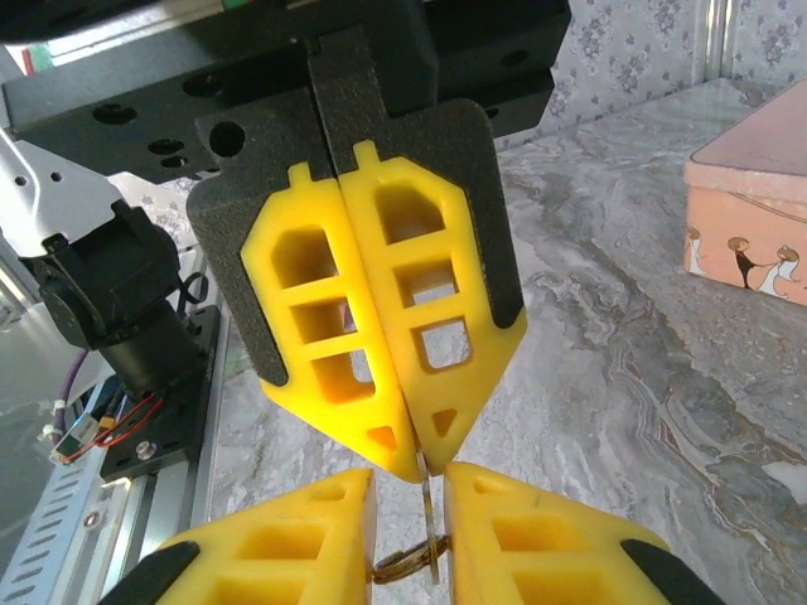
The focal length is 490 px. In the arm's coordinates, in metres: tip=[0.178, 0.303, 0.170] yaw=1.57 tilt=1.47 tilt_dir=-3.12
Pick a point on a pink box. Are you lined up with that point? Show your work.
Pink box: at (747, 179)
Where the gripper would land if lowered vertically: (410, 489)
Gap right in the picture ≈ 0.197 m
Gap up in the picture ≈ 0.226 m
Picture right, in the arm's axes = (cos(yaw), sin(yaw)) = (cos(1.57), sin(1.57)) = (0.001, 1.000)
Picture up, in the arm's axes = (-sin(yaw), cos(yaw)) = (-1.000, 0.001)
Move = gap right · picture right + gap up · picture up = 0.197 · (0.001, 1.000) + 0.226 · (-1.000, 0.001) = (-0.226, 0.197) m
Target = tip + move = (0.178, 0.303) + (-0.226, 0.197) = (-0.048, 0.500) m
Length of the move = √((-0.226)² + 0.197²) = 0.300 m
Lined up (within 0.02 m)? 0.300 ≥ 0.02, so no
